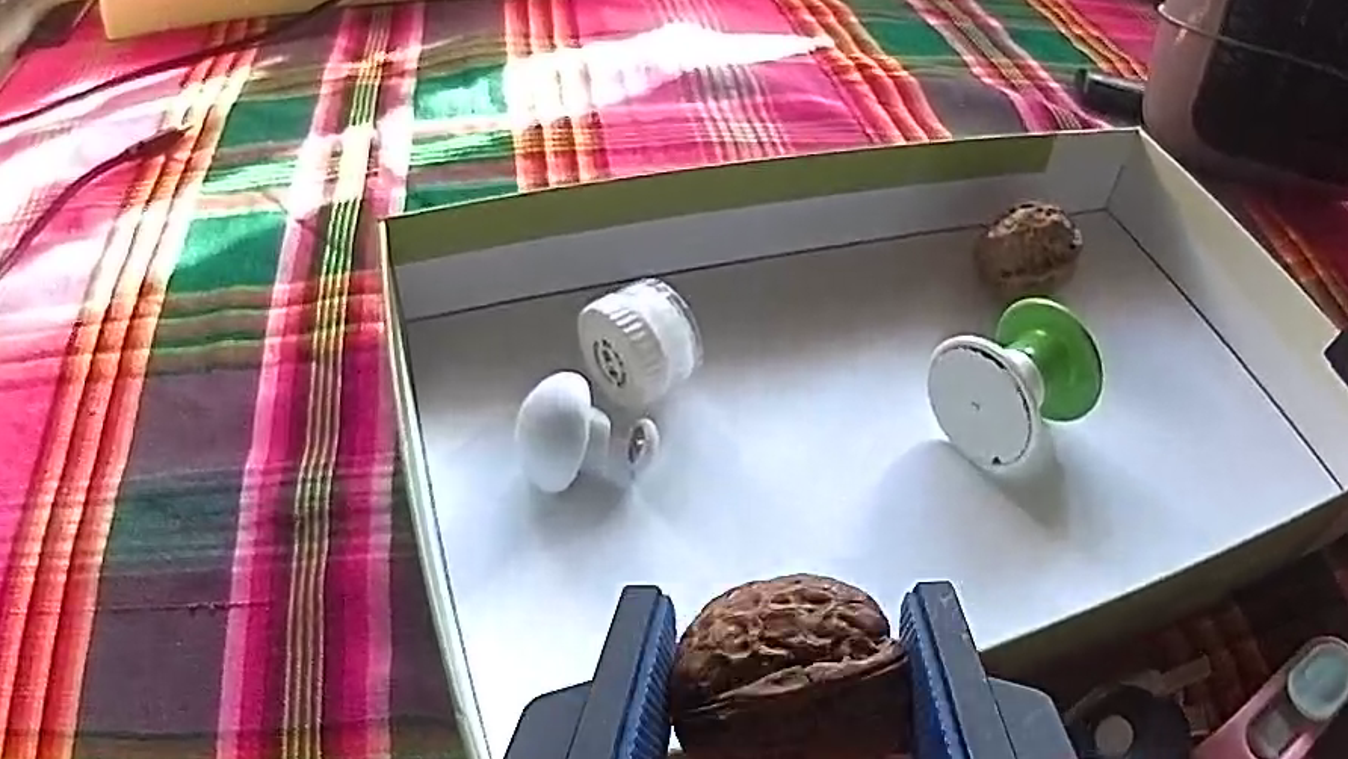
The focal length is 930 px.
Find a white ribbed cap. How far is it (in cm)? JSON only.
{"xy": [639, 331], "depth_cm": 20.6}
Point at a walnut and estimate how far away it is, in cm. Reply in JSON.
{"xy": [1028, 250], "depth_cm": 25.2}
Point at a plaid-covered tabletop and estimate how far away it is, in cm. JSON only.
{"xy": [74, 495], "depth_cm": 18.2}
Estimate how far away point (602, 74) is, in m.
0.332
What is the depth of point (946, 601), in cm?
11.2
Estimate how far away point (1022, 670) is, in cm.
17.0
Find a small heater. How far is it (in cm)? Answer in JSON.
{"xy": [1298, 27], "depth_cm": 29.0}
